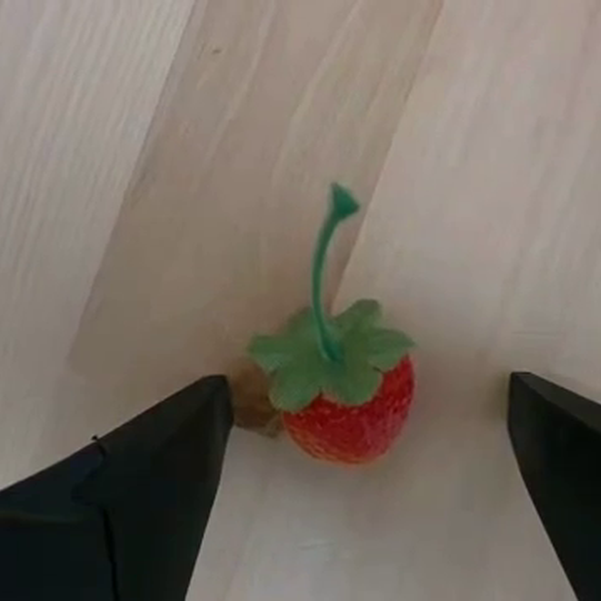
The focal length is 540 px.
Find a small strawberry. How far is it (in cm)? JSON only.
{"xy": [334, 361], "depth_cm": 8.9}
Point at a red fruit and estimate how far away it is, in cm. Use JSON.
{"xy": [346, 434], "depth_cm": 9.0}
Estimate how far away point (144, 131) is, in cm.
10.4
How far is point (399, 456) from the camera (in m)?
0.106
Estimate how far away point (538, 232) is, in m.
0.105
